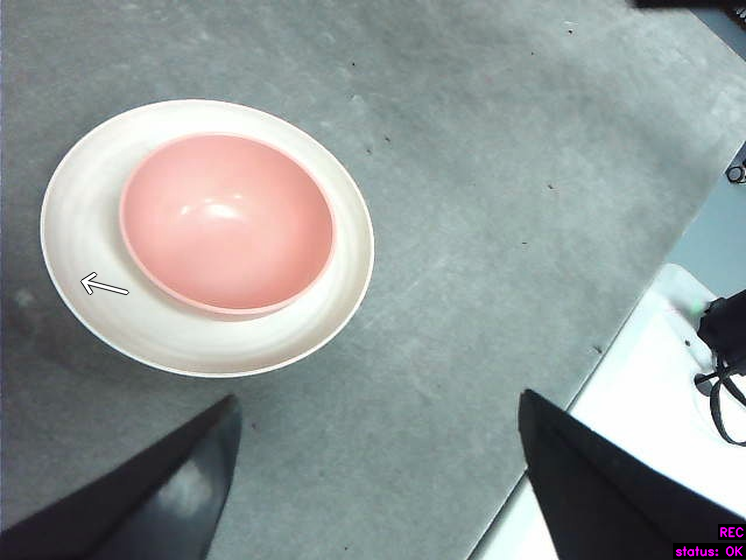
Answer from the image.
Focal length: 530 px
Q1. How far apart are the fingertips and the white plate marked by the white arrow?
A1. 223 mm in a straight line.

